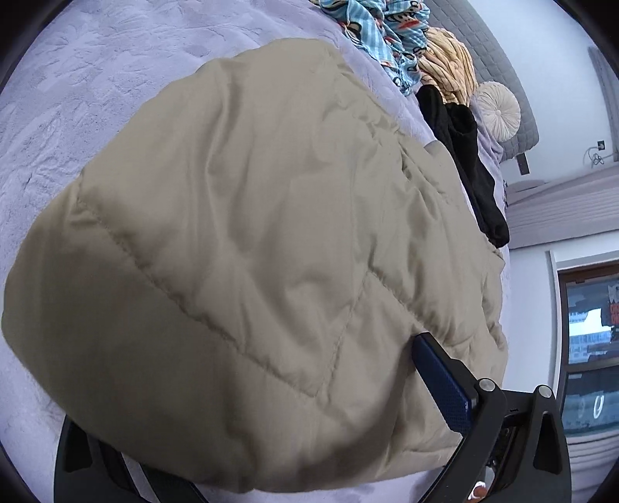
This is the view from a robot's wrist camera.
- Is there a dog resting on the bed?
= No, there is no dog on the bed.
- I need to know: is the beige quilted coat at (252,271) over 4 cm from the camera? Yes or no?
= yes
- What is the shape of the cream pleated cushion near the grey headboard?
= Round
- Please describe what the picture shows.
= The picture shows a large beige quilted item spread on a bed with a pale lavender cover, with a dark gripper at its lower edge, several other fabrics and a cushion farther back, and a window to the right.
